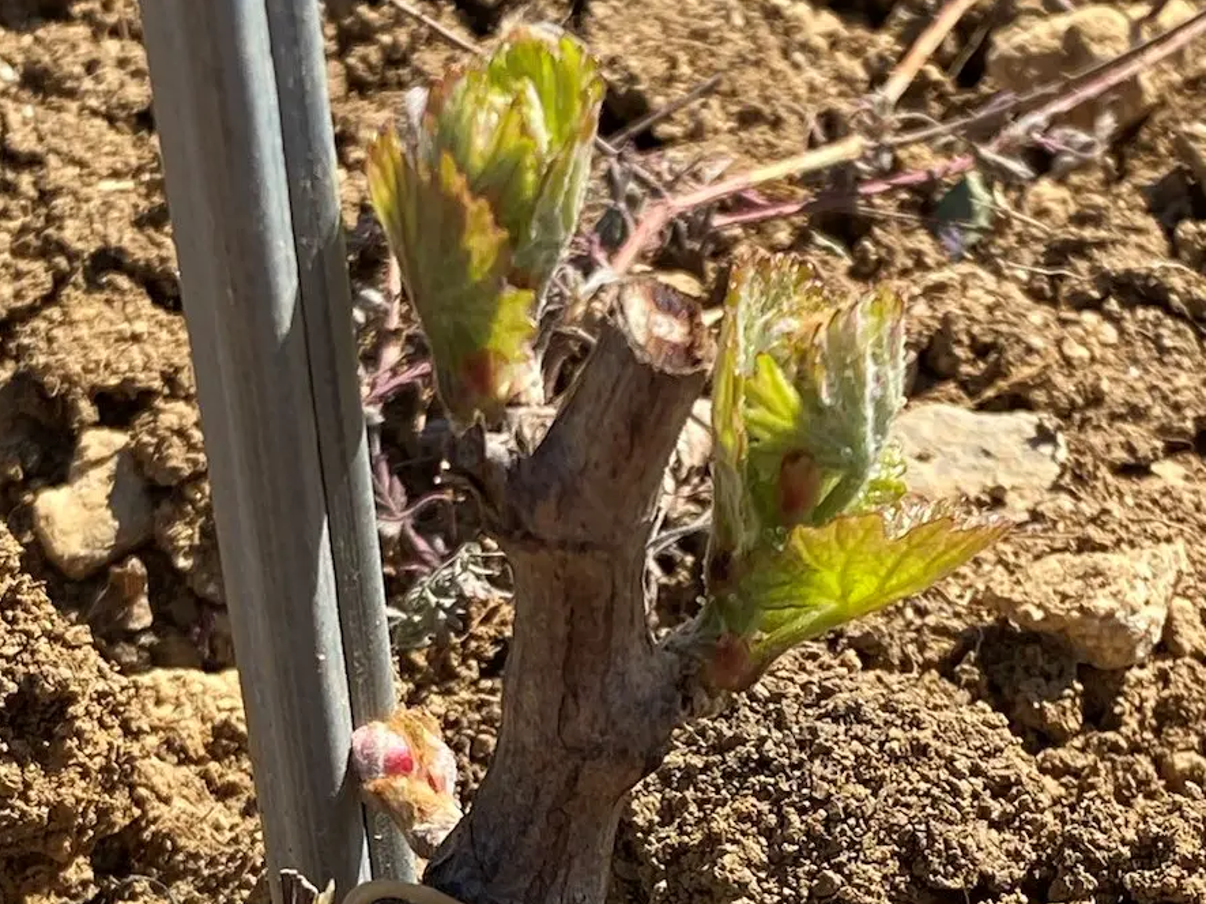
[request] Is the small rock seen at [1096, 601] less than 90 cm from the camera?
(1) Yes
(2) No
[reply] (1) Yes
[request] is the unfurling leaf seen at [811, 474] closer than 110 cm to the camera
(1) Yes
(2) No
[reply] (1) Yes
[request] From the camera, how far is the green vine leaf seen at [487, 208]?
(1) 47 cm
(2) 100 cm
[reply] (1) 47 cm
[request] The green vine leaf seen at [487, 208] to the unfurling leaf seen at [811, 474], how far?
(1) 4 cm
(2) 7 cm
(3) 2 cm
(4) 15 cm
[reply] (2) 7 cm
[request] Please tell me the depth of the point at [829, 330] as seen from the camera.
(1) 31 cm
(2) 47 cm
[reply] (2) 47 cm
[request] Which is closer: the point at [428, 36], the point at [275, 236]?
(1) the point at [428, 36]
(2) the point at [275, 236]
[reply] (2) the point at [275, 236]
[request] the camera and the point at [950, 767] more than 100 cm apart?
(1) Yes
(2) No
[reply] (2) No
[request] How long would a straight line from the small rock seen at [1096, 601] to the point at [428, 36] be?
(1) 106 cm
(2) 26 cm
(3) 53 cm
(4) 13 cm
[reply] (2) 26 cm
